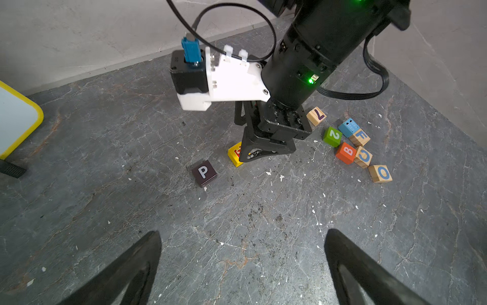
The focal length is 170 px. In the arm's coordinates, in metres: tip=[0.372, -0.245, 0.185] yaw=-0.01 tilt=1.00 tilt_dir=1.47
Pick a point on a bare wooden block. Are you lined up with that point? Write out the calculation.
Bare wooden block: at (315, 116)
Going straight down, the gripper lands at: (225, 247)
Error right in the image ≈ 0.177 m
Error up in the image ≈ 0.228 m
Image right, in the arm's axes = (cos(yaw), sin(yaw)) = (cos(-0.01), sin(-0.01)) = (1.000, -0.010)
Image up, in the arm's axes = (-sin(yaw), cos(yaw)) = (0.010, 1.000)
Move = error right × image right + error up × image up = 0.177 × (1.000, -0.010) + 0.228 × (0.010, 1.000) = (0.179, 0.226) m
New position = tip + move = (0.372, -0.245) + (0.179, 0.226) = (0.551, -0.019) m
Distance to move = √(0.179² + 0.226²) = 0.288 m
Lined up (within 0.02 m)? 0.288 ≥ 0.02, so no
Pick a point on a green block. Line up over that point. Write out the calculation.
Green block: at (332, 138)
Going straight down, the gripper lands at: (225, 247)
Error right in the image ≈ 0.204 m
Error up in the image ≈ 0.180 m
Image right, in the arm's axes = (cos(yaw), sin(yaw)) = (cos(-0.01), sin(-0.01)) = (1.000, -0.010)
Image up, in the arm's axes = (-sin(yaw), cos(yaw)) = (0.010, 1.000)
Move = error right × image right + error up × image up = 0.204 × (1.000, -0.010) + 0.180 × (0.010, 1.000) = (0.206, 0.178) m
New position = tip + move = (0.372, -0.245) + (0.206, 0.178) = (0.578, -0.067) m
Distance to move = √(0.206² + 0.178²) = 0.272 m
Already lined up (within 0.02 m)? 0.272 ≥ 0.02, so no
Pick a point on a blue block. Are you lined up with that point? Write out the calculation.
Blue block: at (349, 126)
Going straight down, the gripper lands at: (225, 247)
Error right in the image ≈ 0.248 m
Error up in the image ≈ 0.209 m
Image right, in the arm's axes = (cos(yaw), sin(yaw)) = (cos(-0.01), sin(-0.01)) = (1.000, -0.010)
Image up, in the arm's axes = (-sin(yaw), cos(yaw)) = (0.010, 1.000)
Move = error right × image right + error up × image up = 0.248 × (1.000, -0.010) + 0.209 × (0.010, 1.000) = (0.250, 0.207) m
New position = tip + move = (0.372, -0.245) + (0.250, 0.207) = (0.622, -0.038) m
Distance to move = √(0.250² + 0.207²) = 0.325 m
Lined up (within 0.02 m)? 0.325 ≥ 0.02, so no
